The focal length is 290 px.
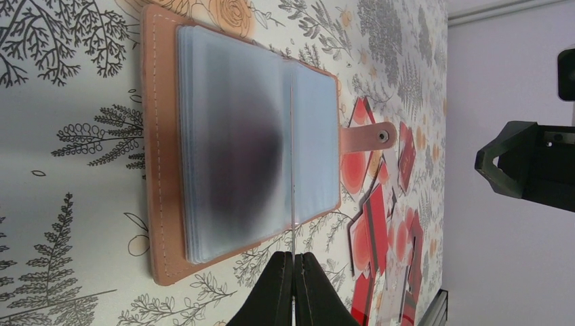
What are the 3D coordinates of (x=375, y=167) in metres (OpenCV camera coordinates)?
(0.094, 0.006, 0.319)

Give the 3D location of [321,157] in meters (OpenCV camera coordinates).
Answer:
(0.022, -0.003, 0.197)

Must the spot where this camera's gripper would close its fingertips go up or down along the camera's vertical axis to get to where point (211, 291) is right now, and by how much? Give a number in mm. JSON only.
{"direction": "down", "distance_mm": 26}

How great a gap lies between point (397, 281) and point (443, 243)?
456 mm

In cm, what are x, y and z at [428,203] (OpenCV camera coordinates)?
(27.0, 7.9, 56.3)

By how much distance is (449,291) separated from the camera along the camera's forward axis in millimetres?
754

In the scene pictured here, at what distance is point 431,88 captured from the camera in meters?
0.57

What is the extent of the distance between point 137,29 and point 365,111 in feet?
0.74

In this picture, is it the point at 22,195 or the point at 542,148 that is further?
the point at 542,148

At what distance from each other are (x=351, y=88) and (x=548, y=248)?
691 millimetres

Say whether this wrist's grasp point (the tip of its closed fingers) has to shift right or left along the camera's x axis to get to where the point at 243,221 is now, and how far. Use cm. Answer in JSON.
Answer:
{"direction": "left", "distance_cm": 2.3}

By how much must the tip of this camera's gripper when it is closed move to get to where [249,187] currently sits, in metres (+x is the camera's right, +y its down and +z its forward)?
(-0.020, -0.022, 0.044)

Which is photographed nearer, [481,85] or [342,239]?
[342,239]

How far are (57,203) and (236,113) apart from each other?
0.237 ft

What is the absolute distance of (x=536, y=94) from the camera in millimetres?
671

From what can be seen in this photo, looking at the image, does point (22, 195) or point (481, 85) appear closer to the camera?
point (22, 195)

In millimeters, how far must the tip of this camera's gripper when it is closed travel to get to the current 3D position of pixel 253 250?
71

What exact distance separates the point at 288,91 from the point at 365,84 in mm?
155

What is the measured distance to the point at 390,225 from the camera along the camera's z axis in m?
0.36

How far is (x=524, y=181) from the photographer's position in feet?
0.83

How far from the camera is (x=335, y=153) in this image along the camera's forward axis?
22.0cm

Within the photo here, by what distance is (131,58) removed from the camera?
4.18 inches

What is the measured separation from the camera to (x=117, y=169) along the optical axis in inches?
4.05

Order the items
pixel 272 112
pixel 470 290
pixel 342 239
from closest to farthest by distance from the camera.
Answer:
pixel 272 112 < pixel 342 239 < pixel 470 290

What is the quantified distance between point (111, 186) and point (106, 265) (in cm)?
2.7

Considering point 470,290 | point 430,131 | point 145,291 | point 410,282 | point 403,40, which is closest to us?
point 145,291

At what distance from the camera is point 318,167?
0.20 metres
